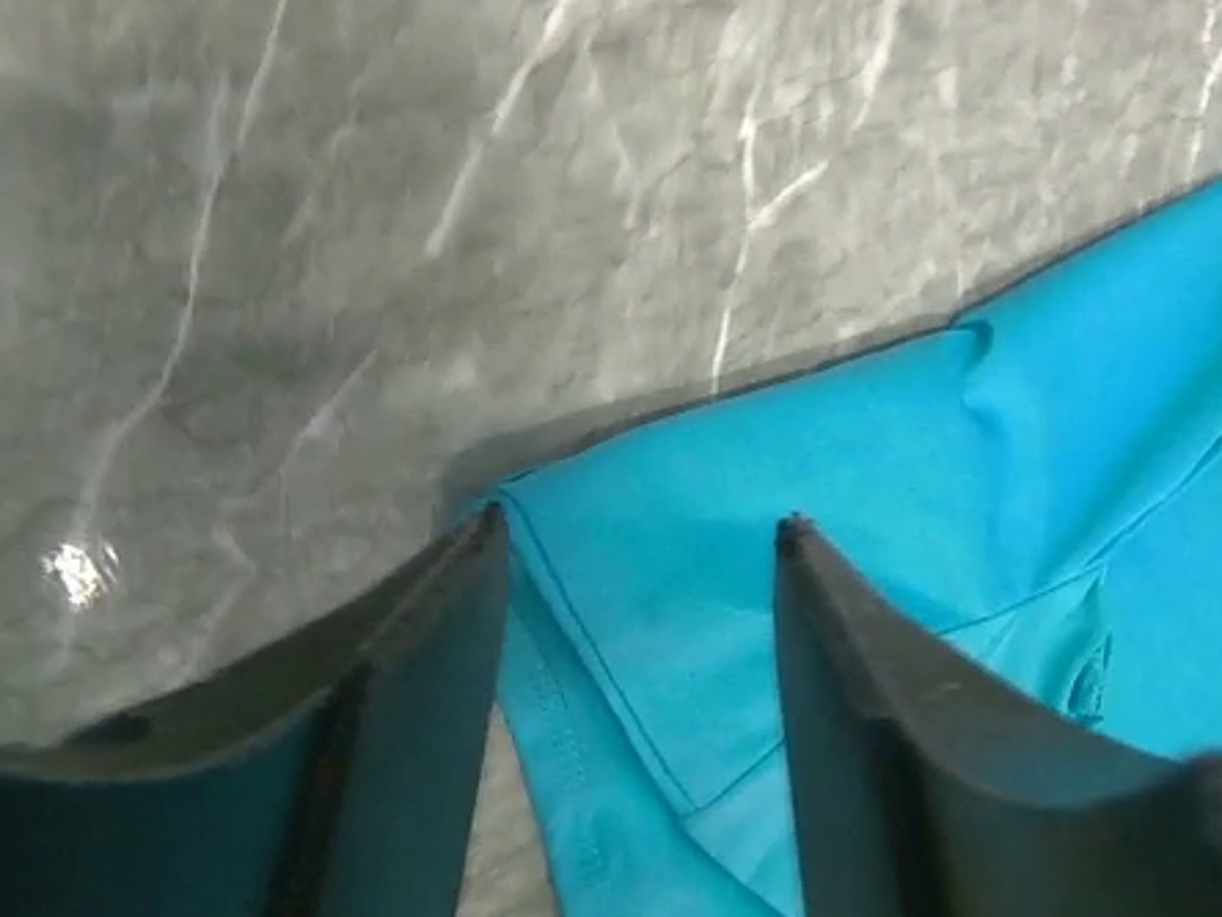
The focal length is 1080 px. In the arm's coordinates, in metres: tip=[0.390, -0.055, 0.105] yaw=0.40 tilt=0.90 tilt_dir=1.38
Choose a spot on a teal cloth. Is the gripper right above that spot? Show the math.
Teal cloth: pixel (1184, 480)
Going straight down, the gripper lands at: (402, 430)
Offset right in the image ≈ 0.282 m
Offset up in the image ≈ -0.047 m
Image right, in the arm's axes = (cos(yaw), sin(yaw)) = (cos(0.40), sin(0.40)) = (0.921, 0.389)
Image up, in the arm's axes = (-sin(yaw), cos(yaw)) = (-0.389, 0.921)
Move = offset right × image right + offset up × image up = 0.282 × (0.921, 0.389) + (-0.047) × (-0.389, 0.921) = (0.278, 0.066) m
New position = tip + move = (0.390, -0.055) + (0.278, 0.066) = (0.668, 0.011) m
Distance to move = √(0.278² + 0.066²) = 0.286 m
Lined up (within 0.02 m)? 0.286 ≥ 0.02, so no
